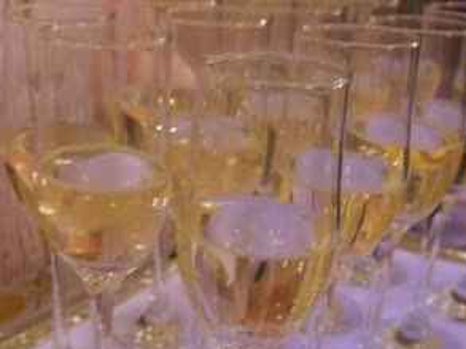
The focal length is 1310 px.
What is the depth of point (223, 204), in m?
0.536
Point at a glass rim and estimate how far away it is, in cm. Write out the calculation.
Location: (283, 59)
Edges: (204, 62), (350, 78)
Apparent size = √((350 - 204)² + (78 - 62)²) = 147 px
Physical size ≈ 5.9 cm
Depth = focal length × physical size / apparent size = 1310 × 5.9 / 147 = 52.6 cm
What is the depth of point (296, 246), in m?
0.524
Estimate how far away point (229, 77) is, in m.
0.530
